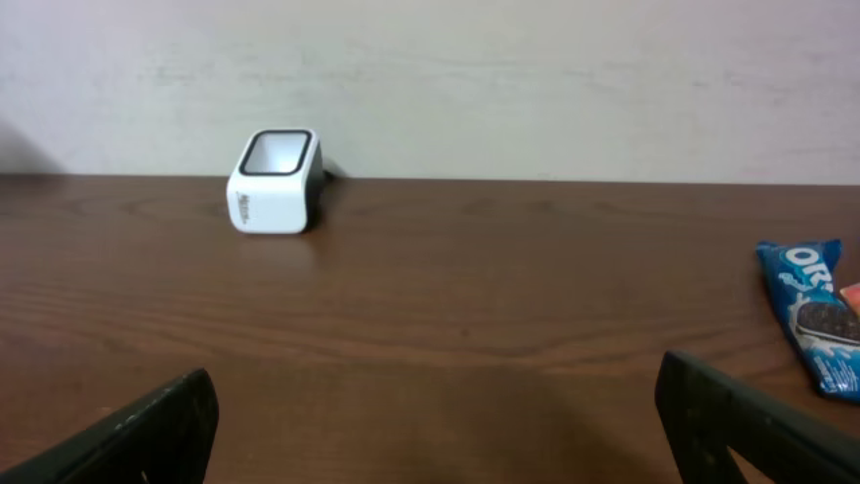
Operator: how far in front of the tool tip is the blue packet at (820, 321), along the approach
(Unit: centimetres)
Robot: About 19 centimetres.
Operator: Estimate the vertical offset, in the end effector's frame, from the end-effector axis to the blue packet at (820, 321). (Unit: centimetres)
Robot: Down: 11 centimetres.
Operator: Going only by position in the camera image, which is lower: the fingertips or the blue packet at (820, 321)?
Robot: The fingertips.
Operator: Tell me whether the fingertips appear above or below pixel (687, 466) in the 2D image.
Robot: Above.
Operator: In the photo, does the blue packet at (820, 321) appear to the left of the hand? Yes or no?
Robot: No.
